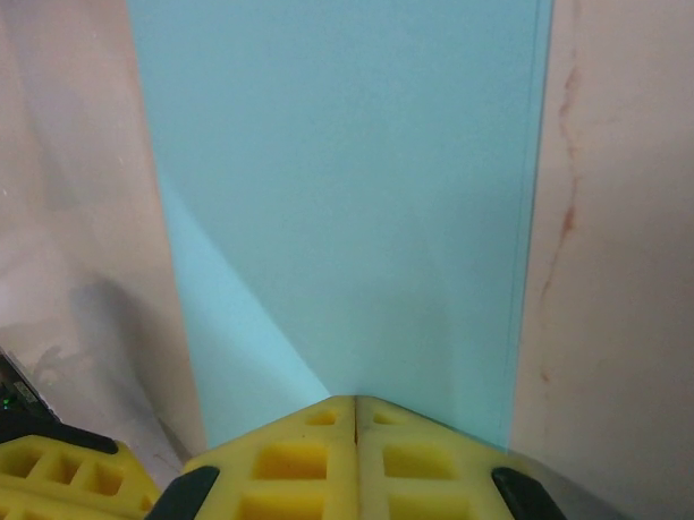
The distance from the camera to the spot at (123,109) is 13.2 centimeters.
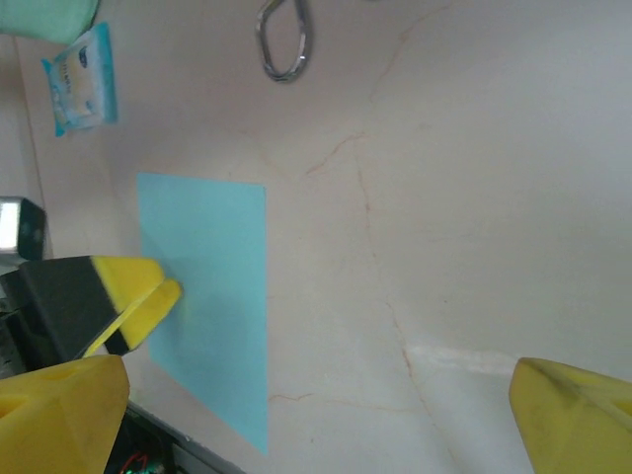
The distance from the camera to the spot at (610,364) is 12.8 centimeters.
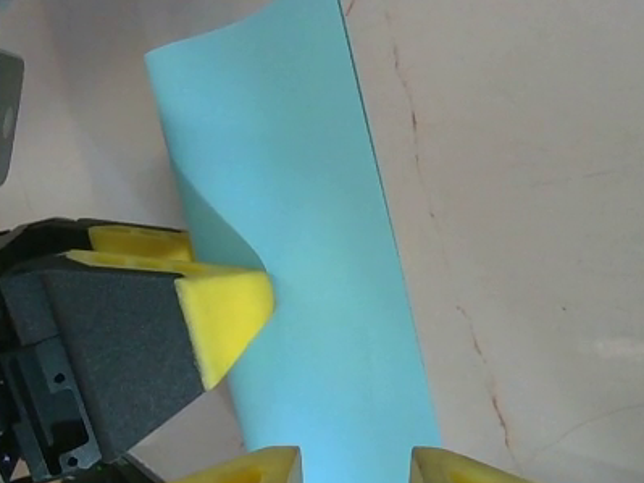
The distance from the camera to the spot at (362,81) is 16.4 centimeters.
